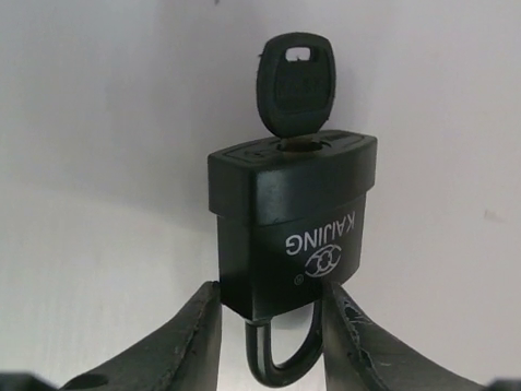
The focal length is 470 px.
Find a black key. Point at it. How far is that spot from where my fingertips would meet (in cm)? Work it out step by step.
Where the fingertips would meet: pixel (272, 291), depth ≈ 14.9 cm
Black key: pixel (295, 78), depth ≈ 12.7 cm
Forward = object depth - fingertip depth = 12.7 - 14.9 = -2.2 cm
Right of the fingertips ≈ 0.6 cm
Down from the fingertips ≈ -6.0 cm
Distance = sqrt(forward^2 + right^2 + down^2) = sqrt((-2.2)^2 + 0.6^2 + (-6.0)^2) = 6.4 cm
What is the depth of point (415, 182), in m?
0.18
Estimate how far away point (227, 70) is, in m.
0.15
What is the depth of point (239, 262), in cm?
12.8
